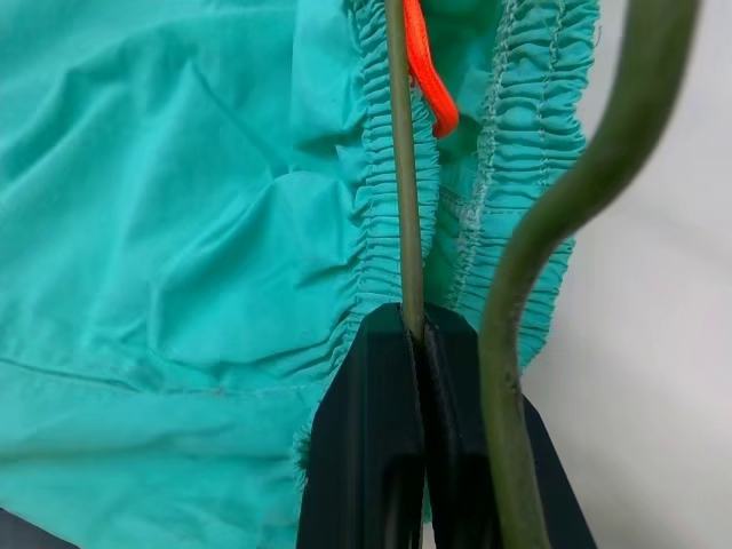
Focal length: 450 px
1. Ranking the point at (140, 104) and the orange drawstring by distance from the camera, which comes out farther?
point at (140, 104)
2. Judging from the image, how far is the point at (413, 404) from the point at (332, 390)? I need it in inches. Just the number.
0.6
